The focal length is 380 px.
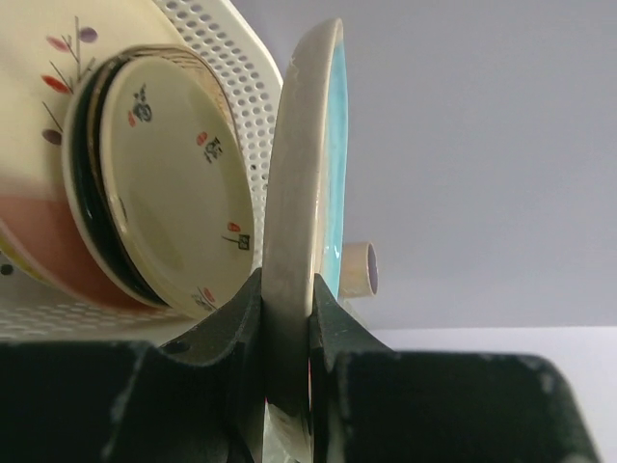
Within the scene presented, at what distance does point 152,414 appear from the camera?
0.127ft

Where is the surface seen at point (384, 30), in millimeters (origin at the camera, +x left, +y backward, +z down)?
(-67, -326, -177)

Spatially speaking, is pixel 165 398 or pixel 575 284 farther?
pixel 575 284

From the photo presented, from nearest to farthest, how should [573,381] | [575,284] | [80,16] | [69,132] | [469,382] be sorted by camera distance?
[469,382] < [69,132] < [80,16] < [575,284] < [573,381]

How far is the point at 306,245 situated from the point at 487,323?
1000mm

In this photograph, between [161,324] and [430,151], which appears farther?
[430,151]

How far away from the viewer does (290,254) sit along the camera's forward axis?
101mm

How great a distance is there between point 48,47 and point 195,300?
0.479 ft

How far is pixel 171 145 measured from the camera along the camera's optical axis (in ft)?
0.713

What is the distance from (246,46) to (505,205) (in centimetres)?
40.5

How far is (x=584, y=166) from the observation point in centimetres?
43.9

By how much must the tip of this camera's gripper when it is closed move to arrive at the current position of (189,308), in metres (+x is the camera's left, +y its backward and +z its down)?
(0.056, -0.050, 0.022)

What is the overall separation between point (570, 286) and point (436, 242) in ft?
1.045

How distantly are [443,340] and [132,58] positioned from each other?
3.332 feet

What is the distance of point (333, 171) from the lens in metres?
0.232

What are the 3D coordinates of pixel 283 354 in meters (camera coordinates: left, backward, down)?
(0.006, -0.102, 0.033)

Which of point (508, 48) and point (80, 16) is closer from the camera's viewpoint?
point (80, 16)

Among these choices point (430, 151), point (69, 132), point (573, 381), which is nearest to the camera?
point (69, 132)

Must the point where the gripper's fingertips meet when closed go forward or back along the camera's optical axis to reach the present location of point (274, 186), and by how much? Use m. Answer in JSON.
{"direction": "back", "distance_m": 0.046}

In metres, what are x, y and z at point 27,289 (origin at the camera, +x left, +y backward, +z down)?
(0.157, -0.209, 0.031)

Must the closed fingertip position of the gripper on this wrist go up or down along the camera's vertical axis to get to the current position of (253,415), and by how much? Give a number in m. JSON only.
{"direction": "down", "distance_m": 0.023}

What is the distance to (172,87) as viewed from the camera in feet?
0.704

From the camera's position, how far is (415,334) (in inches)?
41.18

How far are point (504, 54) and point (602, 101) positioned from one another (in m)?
0.119

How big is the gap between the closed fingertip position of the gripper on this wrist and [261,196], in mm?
250

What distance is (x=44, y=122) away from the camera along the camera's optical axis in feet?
0.577

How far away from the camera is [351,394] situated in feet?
0.105
